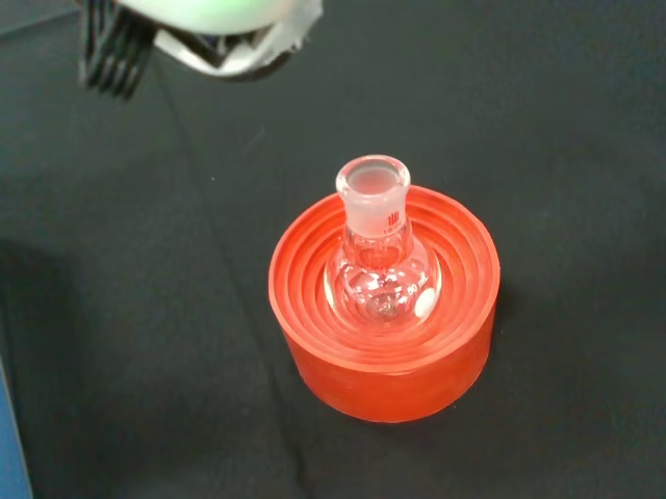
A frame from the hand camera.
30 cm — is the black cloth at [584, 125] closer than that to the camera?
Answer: no
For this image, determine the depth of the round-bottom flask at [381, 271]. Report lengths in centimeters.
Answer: about 24.8 cm
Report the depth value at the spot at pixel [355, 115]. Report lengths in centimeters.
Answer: about 39.4 cm
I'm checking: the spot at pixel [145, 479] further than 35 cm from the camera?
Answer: no
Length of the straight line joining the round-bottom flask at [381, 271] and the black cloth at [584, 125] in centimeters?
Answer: about 18.8 cm
